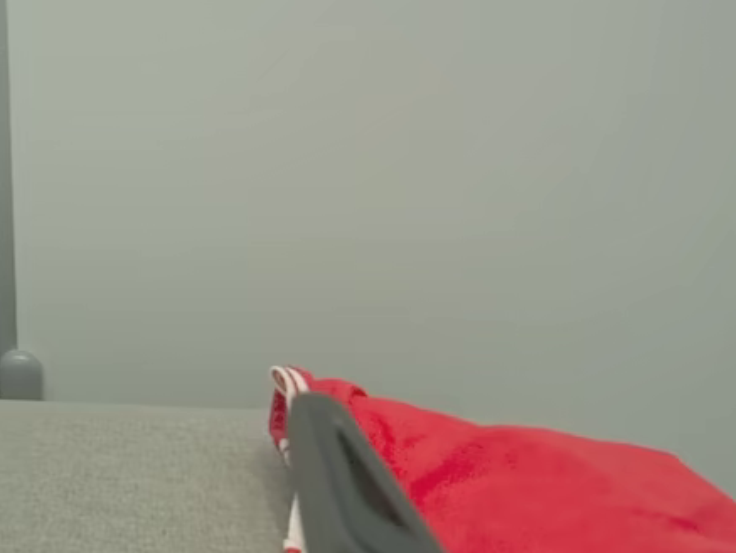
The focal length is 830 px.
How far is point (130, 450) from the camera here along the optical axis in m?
0.386

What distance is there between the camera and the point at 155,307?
2.255ft

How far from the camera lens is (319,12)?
24.60 inches

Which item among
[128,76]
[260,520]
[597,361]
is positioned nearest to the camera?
[260,520]

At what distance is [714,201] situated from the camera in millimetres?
739

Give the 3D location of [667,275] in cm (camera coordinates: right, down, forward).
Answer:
(23.4, 0.3, 75.6)

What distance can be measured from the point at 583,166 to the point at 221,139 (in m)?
0.278

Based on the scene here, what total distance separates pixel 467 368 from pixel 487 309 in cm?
5.7

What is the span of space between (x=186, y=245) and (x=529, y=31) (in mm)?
294

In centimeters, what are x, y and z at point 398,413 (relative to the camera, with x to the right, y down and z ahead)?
(1.3, 6.2, 38.5)

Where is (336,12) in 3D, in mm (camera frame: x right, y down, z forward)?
(-26, -188, 627)

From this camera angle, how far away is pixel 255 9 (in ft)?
2.016

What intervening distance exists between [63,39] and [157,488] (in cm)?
38.1

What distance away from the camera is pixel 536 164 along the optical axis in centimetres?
70.1

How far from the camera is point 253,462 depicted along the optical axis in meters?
0.397

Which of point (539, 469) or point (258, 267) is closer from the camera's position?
point (539, 469)

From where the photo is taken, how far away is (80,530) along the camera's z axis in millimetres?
319

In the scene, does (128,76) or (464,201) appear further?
(464,201)

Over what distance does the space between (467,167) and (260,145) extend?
0.161 meters

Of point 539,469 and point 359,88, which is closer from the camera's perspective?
point 539,469

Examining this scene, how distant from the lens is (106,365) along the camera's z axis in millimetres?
700

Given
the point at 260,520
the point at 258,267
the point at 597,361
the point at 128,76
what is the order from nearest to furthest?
the point at 260,520
the point at 128,76
the point at 258,267
the point at 597,361

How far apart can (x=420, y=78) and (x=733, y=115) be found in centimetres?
23.6
